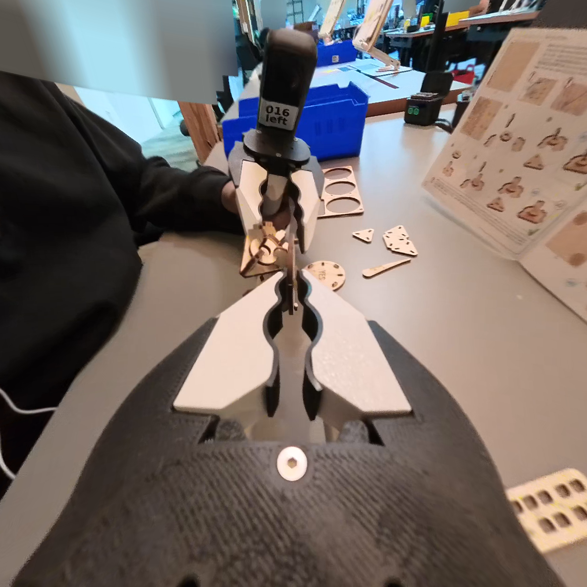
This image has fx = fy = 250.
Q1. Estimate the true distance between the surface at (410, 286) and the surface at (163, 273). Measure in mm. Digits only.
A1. 311

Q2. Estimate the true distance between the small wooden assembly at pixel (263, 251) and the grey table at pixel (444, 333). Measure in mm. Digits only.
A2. 182

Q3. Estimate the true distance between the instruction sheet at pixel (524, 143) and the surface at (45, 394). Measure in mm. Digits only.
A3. 525

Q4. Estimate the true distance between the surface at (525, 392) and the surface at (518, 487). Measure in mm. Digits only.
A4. 66

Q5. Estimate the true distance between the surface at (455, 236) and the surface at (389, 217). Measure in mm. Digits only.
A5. 88

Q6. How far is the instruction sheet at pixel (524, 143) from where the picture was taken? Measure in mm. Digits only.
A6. 254

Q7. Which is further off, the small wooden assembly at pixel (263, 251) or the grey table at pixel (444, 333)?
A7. grey table

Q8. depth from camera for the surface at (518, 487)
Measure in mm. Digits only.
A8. 143

